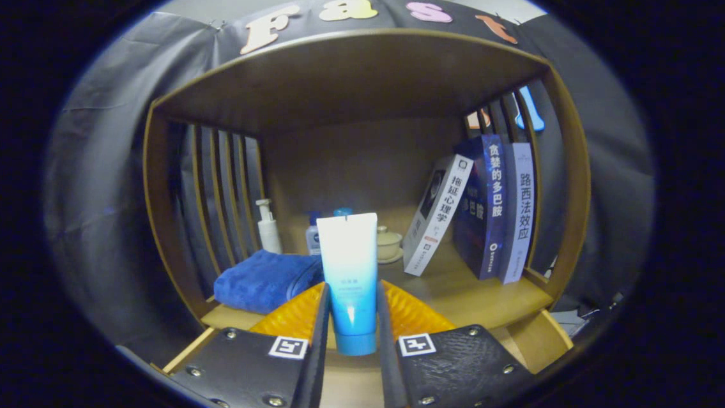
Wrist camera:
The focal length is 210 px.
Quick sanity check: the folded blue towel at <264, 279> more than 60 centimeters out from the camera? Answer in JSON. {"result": false}
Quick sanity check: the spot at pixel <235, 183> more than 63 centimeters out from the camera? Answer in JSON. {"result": false}
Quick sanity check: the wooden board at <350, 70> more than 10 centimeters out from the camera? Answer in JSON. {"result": true}
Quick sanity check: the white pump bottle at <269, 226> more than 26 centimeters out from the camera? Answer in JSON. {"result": true}
